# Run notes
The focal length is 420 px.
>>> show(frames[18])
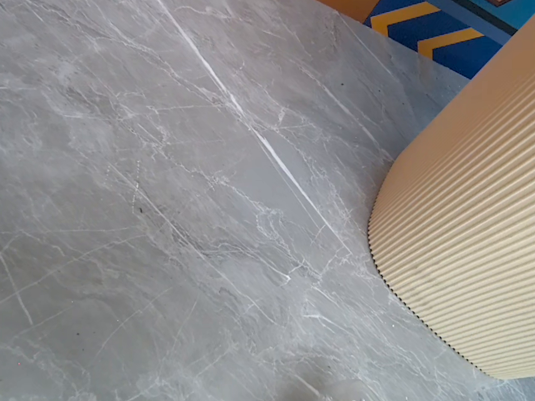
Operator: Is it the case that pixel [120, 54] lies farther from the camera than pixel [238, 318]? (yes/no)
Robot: yes
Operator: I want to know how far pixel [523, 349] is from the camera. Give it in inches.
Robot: 12.4 inches
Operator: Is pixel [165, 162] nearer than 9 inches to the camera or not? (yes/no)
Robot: no
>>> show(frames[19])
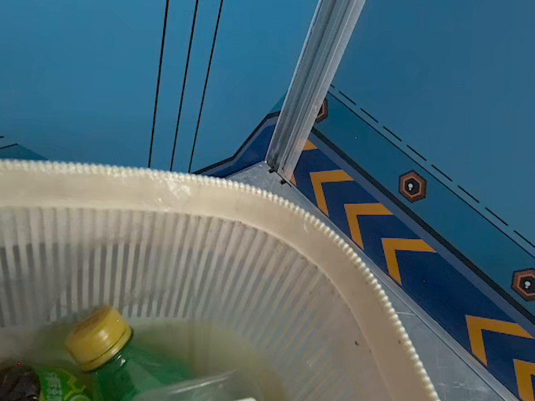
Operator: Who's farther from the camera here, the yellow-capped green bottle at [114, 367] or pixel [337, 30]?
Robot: pixel [337, 30]
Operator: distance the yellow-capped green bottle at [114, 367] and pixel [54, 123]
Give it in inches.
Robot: 10.6 inches
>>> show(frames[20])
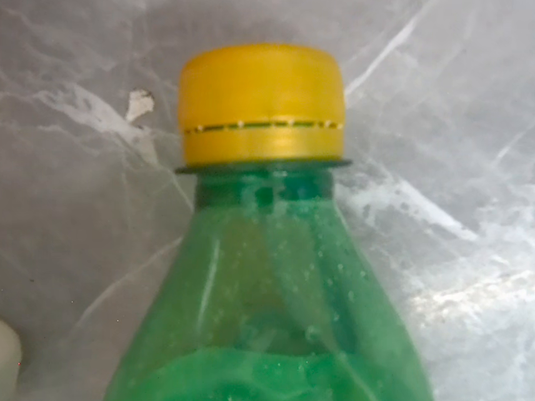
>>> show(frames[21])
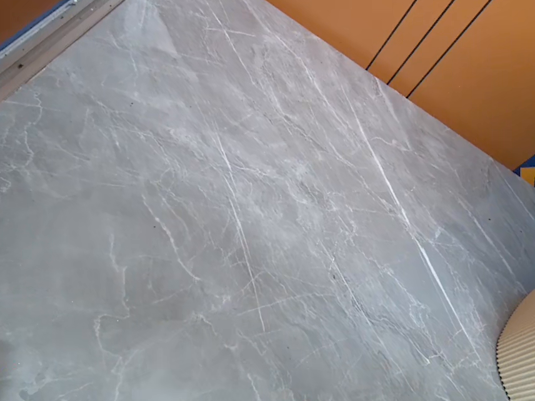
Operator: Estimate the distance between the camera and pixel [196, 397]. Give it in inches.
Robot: 11.6 inches
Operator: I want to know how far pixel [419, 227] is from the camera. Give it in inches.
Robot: 18.9 inches
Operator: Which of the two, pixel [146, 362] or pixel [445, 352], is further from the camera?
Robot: pixel [445, 352]
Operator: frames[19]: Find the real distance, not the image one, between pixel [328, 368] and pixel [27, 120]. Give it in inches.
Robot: 13.5 inches
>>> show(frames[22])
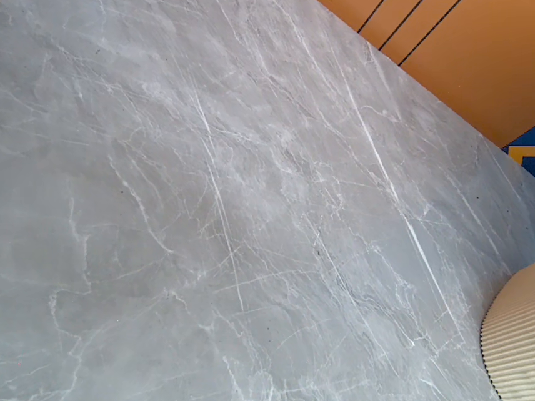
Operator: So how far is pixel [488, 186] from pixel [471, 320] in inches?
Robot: 8.0 inches
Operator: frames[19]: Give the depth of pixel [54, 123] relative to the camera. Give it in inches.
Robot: 16.3 inches
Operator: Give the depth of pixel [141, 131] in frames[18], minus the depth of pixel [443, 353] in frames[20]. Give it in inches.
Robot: 8.5 inches
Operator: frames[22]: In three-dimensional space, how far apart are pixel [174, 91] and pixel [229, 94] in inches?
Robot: 2.2 inches
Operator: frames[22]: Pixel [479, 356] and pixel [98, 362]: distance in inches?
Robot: 13.8 inches
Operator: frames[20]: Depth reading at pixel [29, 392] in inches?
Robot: 4.7 inches
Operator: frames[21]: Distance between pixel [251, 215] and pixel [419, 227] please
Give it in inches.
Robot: 8.2 inches
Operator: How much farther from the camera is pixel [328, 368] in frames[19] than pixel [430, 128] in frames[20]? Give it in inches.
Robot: 4.5 inches
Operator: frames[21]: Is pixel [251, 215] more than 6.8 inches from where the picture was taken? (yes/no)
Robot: yes
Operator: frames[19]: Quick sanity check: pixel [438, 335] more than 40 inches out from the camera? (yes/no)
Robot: no
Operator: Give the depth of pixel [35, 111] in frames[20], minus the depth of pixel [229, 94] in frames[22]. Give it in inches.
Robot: -11.9 inches
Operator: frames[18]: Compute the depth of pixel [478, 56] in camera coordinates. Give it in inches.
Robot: 24.3 inches
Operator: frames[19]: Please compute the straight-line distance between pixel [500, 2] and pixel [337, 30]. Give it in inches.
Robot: 8.2 inches
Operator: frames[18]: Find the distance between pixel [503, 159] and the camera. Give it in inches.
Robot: 10.2 inches
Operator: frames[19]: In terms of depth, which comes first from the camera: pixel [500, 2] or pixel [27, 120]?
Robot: pixel [27, 120]
